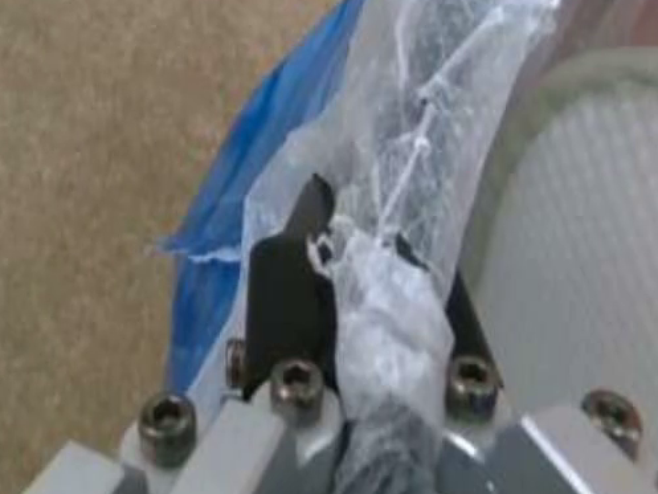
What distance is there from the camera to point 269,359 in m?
0.105

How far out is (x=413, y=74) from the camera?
0.366ft

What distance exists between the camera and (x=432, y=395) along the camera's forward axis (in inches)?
3.87

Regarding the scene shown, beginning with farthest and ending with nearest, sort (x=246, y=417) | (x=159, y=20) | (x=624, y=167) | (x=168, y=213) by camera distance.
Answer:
(x=159, y=20) > (x=168, y=213) > (x=624, y=167) > (x=246, y=417)

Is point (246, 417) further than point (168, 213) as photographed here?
No

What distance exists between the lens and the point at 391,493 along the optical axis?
97 mm

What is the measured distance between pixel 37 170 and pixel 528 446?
0.372 metres

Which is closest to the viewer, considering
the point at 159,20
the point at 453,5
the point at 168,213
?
the point at 453,5

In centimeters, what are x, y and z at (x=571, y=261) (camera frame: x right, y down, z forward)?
(5.7, 0.3, 15.7)

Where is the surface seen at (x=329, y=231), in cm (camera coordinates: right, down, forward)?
(0.0, -0.2, 12.0)

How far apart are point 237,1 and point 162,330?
20.6 centimetres

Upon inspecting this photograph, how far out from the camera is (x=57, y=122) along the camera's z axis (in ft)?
1.326

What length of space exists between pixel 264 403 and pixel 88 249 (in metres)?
0.315

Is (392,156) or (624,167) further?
(624,167)

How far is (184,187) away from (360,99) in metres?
0.309

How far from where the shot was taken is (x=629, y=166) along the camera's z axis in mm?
146

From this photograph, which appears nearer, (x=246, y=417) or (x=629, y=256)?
(x=246, y=417)

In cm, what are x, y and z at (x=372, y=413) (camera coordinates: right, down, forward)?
(0.6, 1.8, 9.7)

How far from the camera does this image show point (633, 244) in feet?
0.483

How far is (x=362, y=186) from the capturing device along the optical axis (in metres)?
0.116

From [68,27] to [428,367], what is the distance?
40.3cm

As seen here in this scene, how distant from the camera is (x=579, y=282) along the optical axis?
156 millimetres

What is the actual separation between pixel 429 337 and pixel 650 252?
70 mm
